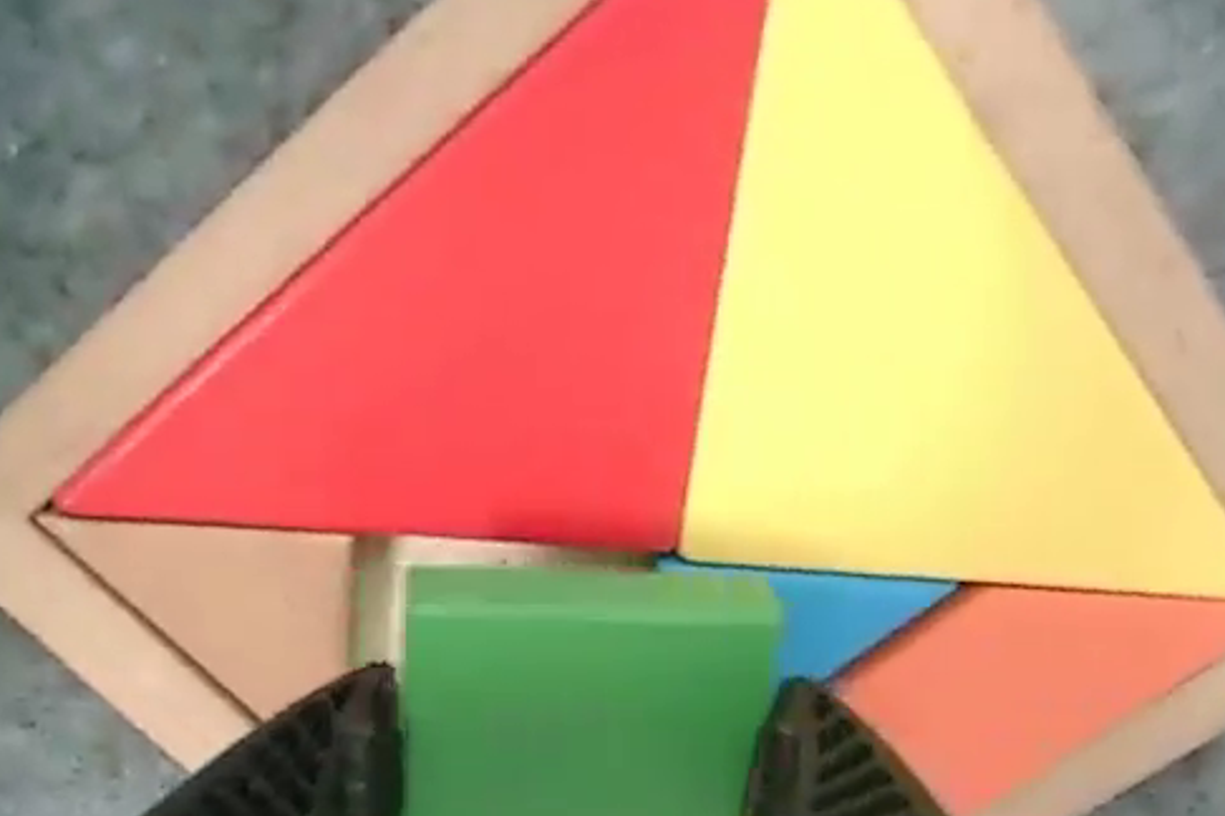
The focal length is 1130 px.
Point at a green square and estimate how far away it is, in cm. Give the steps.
Position in the image: (573, 729)
Edge pixels: (406, 733), (756, 738)
Size in pixels = √((756 - 406)² + (738 - 733)²) = 350 px
Physical size ≈ 3.6 cm
Distance = focal length · physical size / size in pixels = 1130 · 3.6 / 350 = 11.6 cm
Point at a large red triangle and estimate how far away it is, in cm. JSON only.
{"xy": [460, 298], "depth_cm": 11.4}
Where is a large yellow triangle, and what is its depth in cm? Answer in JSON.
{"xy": [916, 348], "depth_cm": 11.7}
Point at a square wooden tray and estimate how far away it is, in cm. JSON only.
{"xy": [185, 278], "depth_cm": 11.5}
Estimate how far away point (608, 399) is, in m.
0.118
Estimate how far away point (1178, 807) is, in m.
0.151
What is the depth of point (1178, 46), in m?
0.116
